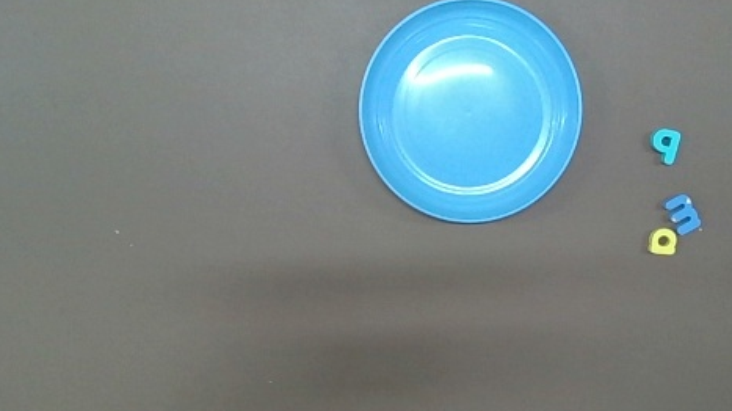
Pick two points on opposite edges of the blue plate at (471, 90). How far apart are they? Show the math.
Real span ~ 19.6 cm
Edges: (359, 109), (580, 109)
Apparent span = 580 - 359 = 221 px
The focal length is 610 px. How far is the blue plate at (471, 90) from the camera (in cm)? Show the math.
Distance from the camera = focal length * real span / apparent span = 610 * 19.6 / 221 = 54.1 cm
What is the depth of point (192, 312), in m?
0.577
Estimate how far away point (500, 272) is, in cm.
58.1
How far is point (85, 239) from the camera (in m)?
0.564
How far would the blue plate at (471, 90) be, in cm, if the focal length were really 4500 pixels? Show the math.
Distance from the camera = focal length * real span / apparent span = 4500 * 19.6 / 221 = 399.1 cm
